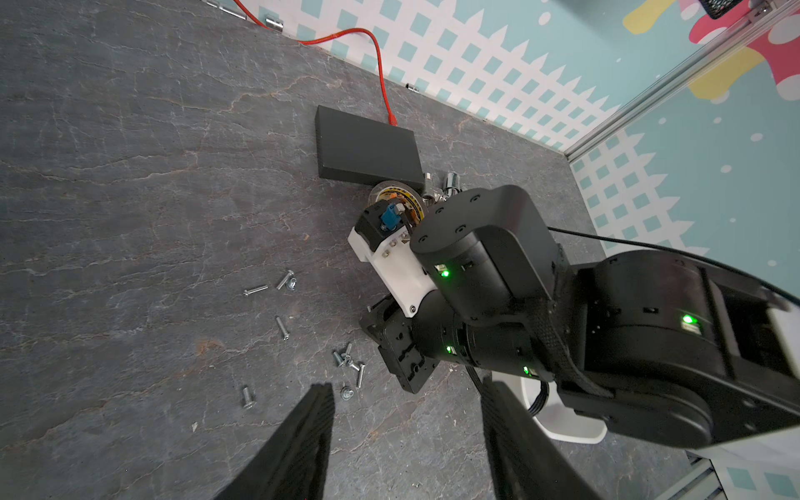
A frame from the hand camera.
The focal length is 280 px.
Please say if the screw @ column 246, row 389 is on the left or right of the tool.
Answer: left
Tell me the along-axis distance from the gripper's tips to the screw @ column 246, row 389. (in m) No need to be exact. Digits only.
Answer: 0.10
